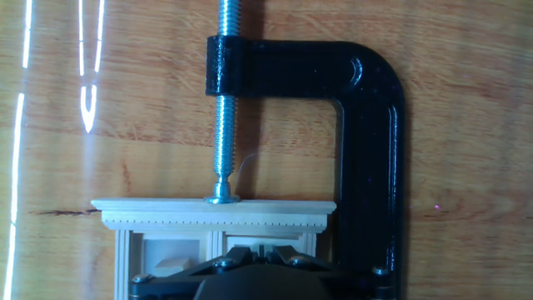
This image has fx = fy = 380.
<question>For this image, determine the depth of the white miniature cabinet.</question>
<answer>Estimated at 10.5 inches.</answer>
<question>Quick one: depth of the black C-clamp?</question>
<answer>About 10.0 inches from the camera.</answer>
